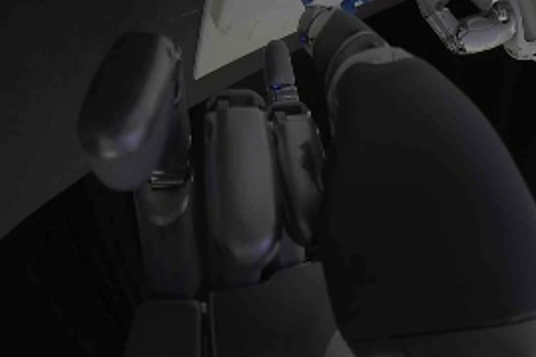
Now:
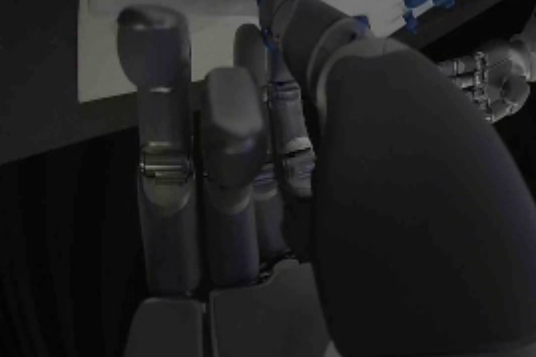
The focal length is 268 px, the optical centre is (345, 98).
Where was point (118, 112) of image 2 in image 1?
[214, 80]
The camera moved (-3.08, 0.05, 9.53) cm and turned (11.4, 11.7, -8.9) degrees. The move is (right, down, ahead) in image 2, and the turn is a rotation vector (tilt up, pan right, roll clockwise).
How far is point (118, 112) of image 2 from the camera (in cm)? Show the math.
Match in image 1: (214, 80)
Lens distortion: too large to triangulate
Depth ≈ 18.5 cm
